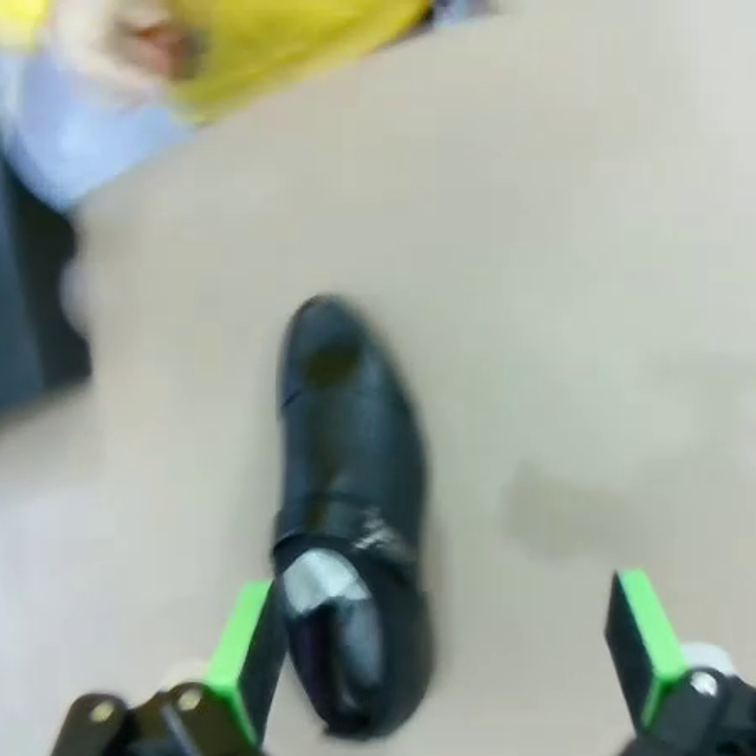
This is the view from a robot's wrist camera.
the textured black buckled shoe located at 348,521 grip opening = 8.4 cm
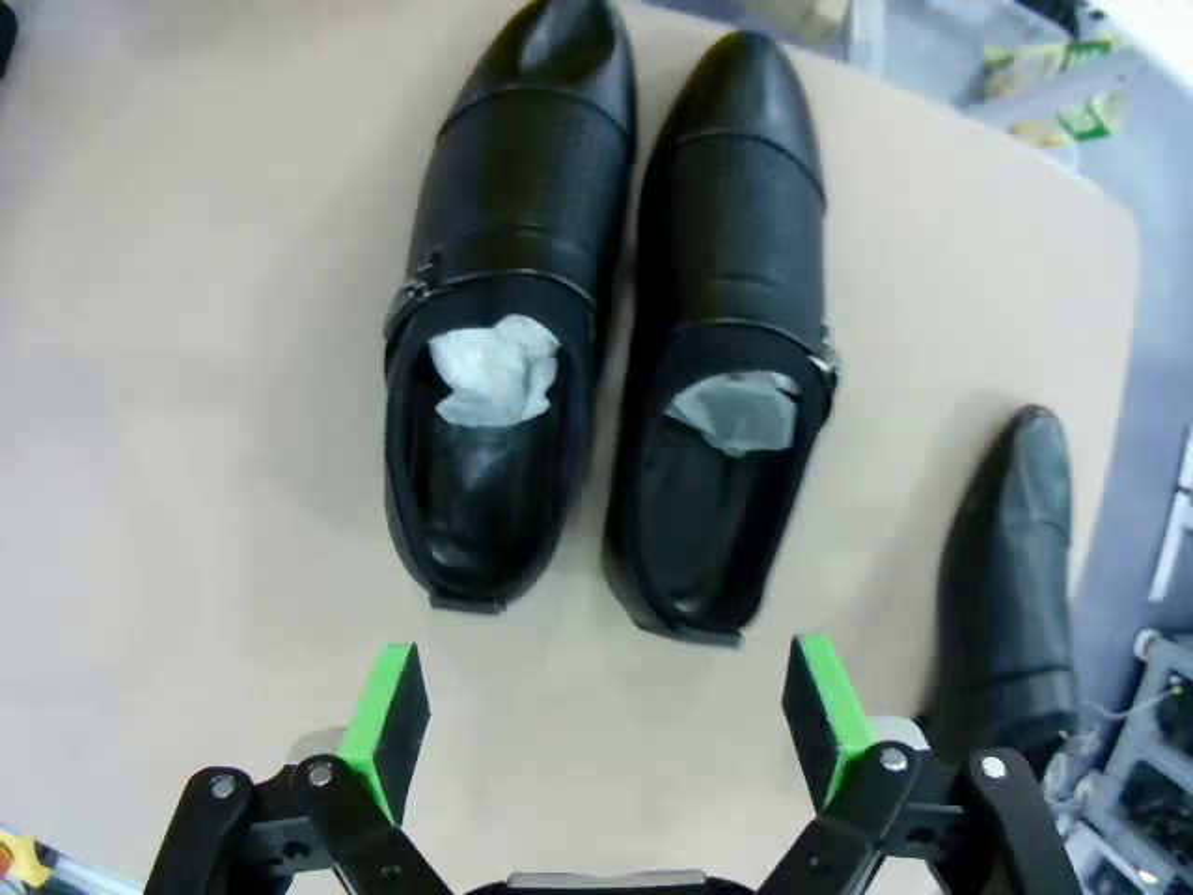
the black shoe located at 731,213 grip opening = 7.3 cm
